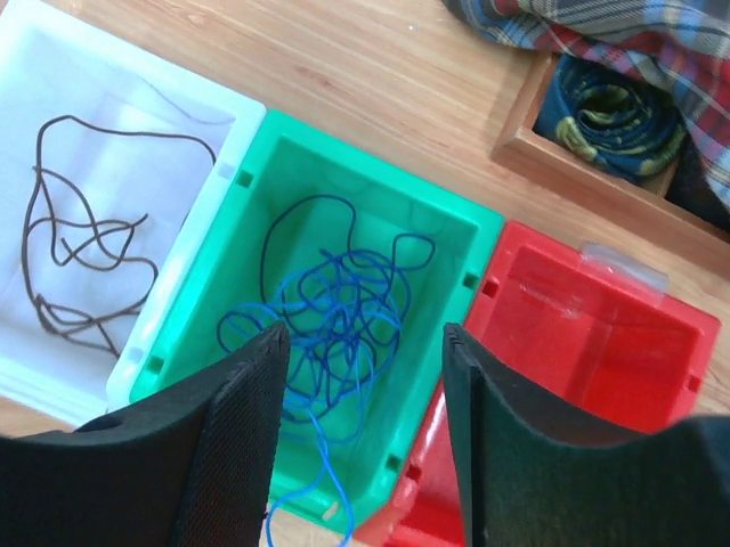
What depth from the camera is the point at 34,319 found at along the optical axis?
28.6cm

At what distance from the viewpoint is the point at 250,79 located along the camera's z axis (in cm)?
30.4

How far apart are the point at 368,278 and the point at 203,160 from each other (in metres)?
0.12

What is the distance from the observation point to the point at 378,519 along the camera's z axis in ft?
0.76

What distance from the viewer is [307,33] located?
1.010 feet

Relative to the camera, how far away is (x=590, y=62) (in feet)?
0.84

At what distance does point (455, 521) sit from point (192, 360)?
0.17 meters

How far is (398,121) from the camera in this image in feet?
1.01

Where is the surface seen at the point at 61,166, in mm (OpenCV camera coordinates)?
(-171, -60, 281)

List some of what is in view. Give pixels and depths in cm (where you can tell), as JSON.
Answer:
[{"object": "red bin", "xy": [592, 331], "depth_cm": 30.4}, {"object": "white bin", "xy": [126, 80], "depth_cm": 24.4}, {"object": "green bin", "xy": [375, 173], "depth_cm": 22.5}, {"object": "dark brown cable", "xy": [80, 244]}]

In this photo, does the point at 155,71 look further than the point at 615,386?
No

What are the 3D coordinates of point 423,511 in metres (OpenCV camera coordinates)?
(0.033, 0.132, 0.271)

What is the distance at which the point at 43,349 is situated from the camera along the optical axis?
0.885ft

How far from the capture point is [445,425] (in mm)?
220

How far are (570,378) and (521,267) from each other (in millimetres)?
91

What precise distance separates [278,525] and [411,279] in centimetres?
16.9

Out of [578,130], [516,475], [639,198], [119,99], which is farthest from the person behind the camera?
[119,99]

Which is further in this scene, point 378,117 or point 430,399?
point 378,117
